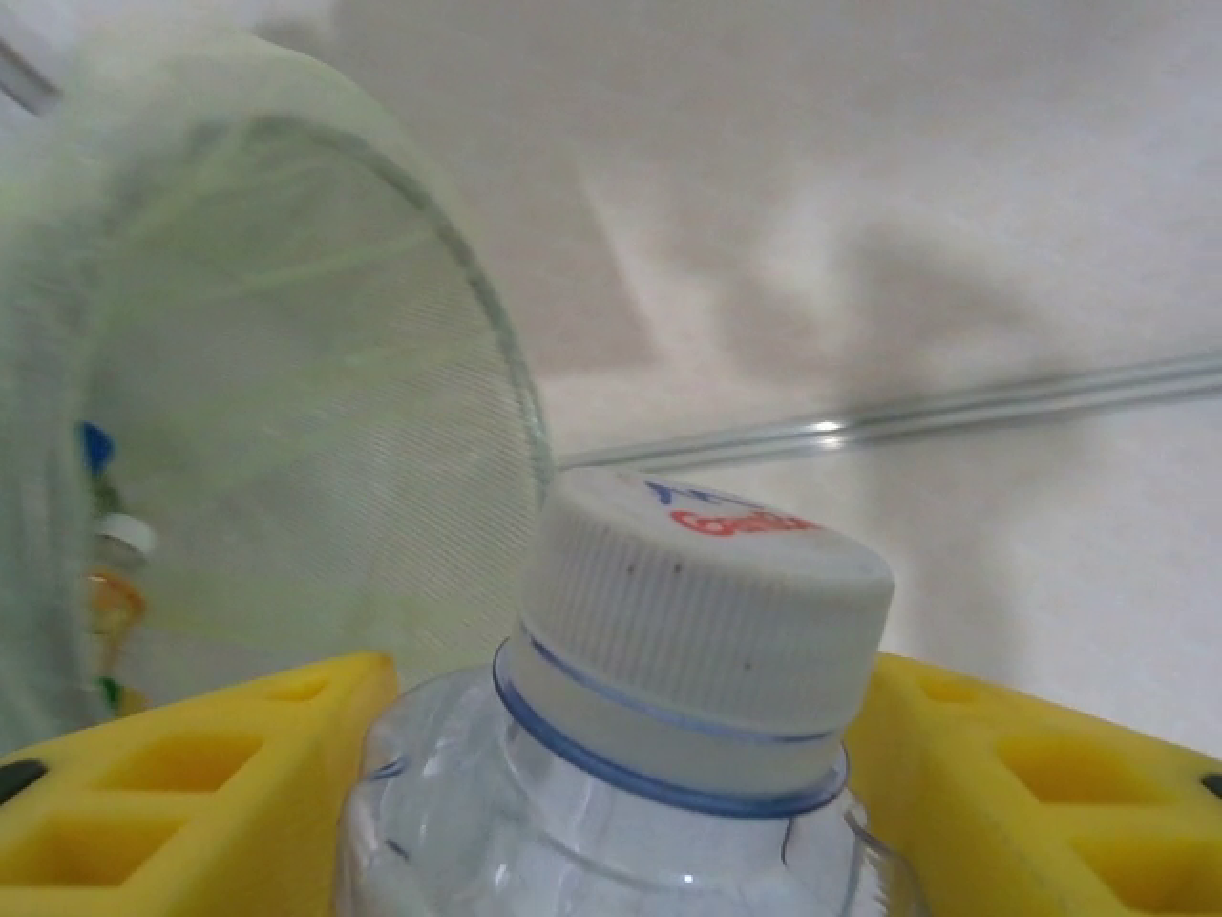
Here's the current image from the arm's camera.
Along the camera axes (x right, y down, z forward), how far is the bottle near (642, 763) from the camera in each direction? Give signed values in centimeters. (0.3, 2.8, 6.8)
